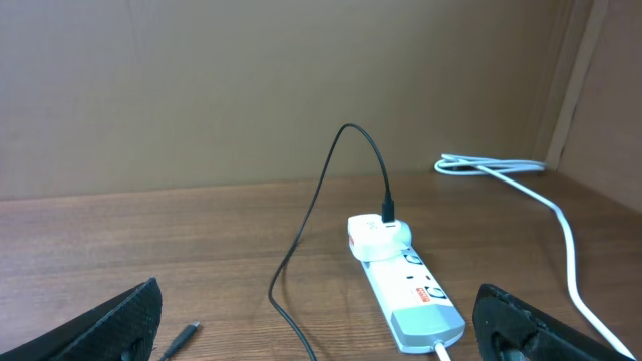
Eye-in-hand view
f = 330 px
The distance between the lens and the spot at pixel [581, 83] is 23.0 inches.
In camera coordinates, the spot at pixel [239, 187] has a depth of 24.4 inches.
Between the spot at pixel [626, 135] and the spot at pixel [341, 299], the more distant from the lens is the spot at pixel [626, 135].
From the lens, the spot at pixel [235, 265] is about 16.1 inches away.
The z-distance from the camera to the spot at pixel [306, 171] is 25.3 inches.
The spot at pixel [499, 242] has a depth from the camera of 17.1 inches.
